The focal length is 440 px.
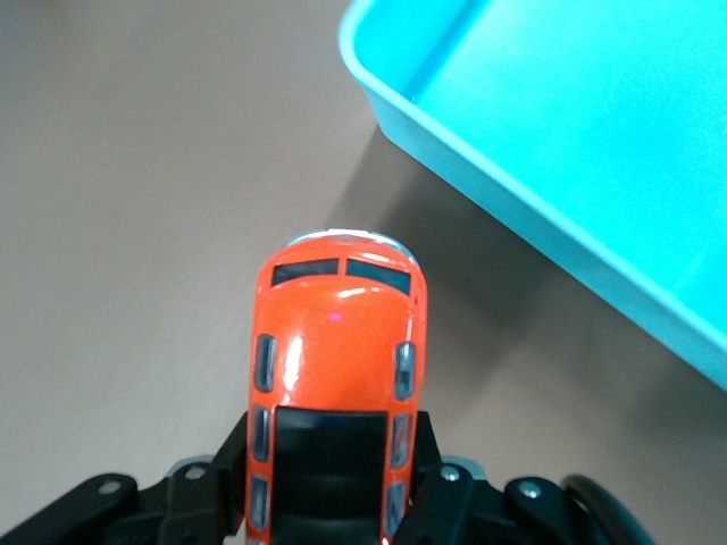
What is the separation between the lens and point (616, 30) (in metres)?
0.223

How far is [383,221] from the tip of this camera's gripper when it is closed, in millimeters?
116

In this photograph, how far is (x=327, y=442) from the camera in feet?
0.348

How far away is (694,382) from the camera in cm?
23.3

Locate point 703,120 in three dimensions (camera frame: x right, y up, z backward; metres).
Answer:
(0.173, 0.079, -0.223)

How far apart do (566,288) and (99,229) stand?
0.260m

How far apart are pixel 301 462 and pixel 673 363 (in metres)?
0.220

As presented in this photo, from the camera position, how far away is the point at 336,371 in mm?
107

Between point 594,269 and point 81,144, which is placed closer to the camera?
point 594,269

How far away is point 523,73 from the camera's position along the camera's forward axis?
226 mm

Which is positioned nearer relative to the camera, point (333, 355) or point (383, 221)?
point (333, 355)

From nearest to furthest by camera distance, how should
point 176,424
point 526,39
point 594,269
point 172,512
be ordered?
1. point 172,512
2. point 594,269
3. point 526,39
4. point 176,424

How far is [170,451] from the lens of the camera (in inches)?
9.96

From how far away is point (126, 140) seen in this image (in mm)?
242

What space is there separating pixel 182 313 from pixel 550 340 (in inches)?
8.01

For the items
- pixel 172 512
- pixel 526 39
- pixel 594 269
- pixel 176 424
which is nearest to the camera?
pixel 172 512

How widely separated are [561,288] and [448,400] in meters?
0.086

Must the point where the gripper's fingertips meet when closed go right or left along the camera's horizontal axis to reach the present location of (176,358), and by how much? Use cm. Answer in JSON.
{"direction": "left", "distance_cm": 9.7}

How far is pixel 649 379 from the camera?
234 millimetres

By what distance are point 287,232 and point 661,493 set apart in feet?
0.816

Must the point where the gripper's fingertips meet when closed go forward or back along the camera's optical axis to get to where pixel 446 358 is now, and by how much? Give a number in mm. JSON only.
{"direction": "forward", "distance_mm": 76}

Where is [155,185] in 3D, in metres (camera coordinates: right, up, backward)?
(-0.118, 0.049, -0.243)

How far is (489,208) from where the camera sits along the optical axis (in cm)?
21.1

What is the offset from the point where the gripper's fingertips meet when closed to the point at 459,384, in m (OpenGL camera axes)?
(0.062, 0.000, -0.076)

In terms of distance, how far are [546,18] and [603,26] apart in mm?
29

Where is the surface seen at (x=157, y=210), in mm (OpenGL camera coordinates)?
(-117, 36, -244)

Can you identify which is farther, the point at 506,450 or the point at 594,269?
the point at 506,450
